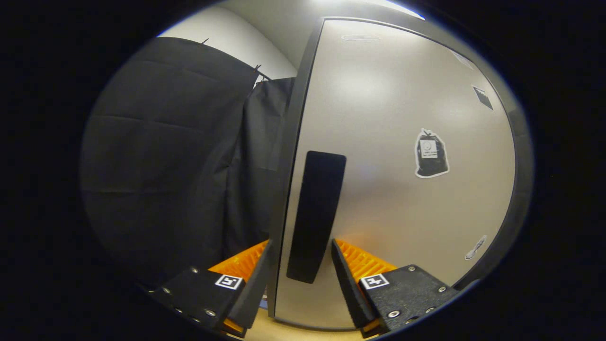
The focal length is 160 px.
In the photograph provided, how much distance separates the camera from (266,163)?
89.7 centimetres

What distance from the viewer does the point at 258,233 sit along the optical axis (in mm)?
783

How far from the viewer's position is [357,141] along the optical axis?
12.7cm

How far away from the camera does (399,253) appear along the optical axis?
0.11m

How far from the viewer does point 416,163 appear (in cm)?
11.2

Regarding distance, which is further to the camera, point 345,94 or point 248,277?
point 345,94

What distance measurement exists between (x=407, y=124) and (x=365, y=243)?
5.32 inches

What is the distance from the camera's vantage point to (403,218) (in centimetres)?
11.4

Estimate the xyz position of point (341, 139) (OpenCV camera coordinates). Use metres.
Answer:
(0.033, -0.036, 0.130)

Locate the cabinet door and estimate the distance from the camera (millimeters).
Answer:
(388, 156), 120 millimeters

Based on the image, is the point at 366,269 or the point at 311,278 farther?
the point at 311,278

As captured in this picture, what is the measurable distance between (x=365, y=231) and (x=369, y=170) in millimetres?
64

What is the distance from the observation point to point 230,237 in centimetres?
83.6

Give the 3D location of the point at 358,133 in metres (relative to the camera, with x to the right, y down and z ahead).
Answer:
(0.049, -0.042, 0.127)

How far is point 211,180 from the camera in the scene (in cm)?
82.3

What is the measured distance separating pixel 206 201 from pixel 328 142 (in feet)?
3.00

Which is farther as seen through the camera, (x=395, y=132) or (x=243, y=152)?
(x=243, y=152)

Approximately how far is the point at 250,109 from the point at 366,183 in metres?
1.17
